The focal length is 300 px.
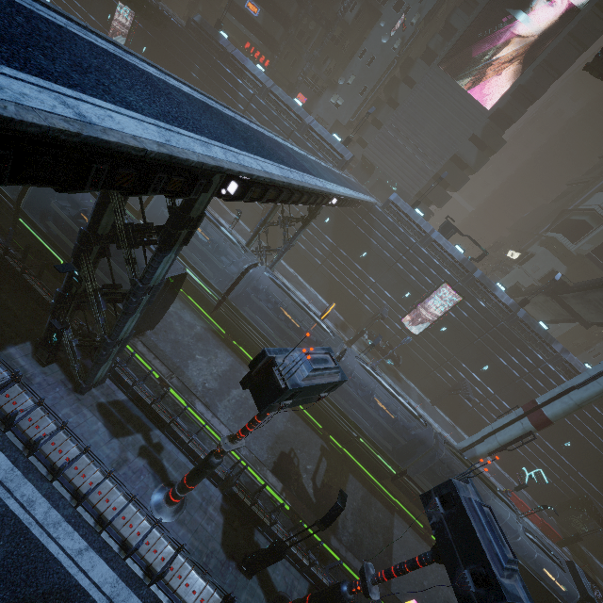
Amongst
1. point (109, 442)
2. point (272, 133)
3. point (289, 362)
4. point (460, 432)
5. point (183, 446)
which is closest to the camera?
point (289, 362)

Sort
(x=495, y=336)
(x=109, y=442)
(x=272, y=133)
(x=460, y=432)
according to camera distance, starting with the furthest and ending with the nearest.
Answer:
(x=460, y=432), (x=495, y=336), (x=272, y=133), (x=109, y=442)

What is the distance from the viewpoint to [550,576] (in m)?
18.5

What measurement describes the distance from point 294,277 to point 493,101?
46.7 meters

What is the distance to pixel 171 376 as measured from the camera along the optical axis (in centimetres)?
1661

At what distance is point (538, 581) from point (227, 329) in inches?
998

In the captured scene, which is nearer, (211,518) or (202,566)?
(202,566)

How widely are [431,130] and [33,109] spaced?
44396mm

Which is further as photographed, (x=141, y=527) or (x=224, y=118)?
(x=141, y=527)

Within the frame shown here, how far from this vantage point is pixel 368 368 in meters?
19.8

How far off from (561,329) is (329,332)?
46.6 metres

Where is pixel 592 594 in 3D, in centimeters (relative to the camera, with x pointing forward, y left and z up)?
(1856, -1790, -1801)

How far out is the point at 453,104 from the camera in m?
36.5

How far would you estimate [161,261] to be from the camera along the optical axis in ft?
31.9

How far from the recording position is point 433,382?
3553 centimetres

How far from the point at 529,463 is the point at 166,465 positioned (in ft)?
131

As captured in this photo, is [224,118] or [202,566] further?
[202,566]

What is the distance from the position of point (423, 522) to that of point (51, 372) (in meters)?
24.5

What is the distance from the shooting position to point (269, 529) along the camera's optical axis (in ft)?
43.5

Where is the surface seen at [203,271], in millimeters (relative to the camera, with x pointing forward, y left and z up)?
(21594, 6984, 2126)

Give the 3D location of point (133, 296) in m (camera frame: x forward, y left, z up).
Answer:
(10.17, 5.67, 0.17)

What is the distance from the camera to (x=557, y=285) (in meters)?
31.7

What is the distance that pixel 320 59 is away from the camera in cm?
4244
